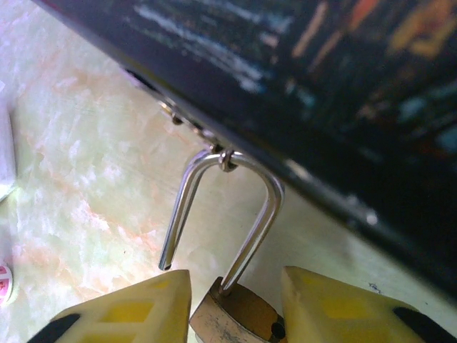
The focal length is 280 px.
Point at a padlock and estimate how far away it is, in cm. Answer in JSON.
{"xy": [232, 317], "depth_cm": 8.7}
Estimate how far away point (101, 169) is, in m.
0.175
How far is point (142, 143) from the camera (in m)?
0.159
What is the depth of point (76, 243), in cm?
17.7
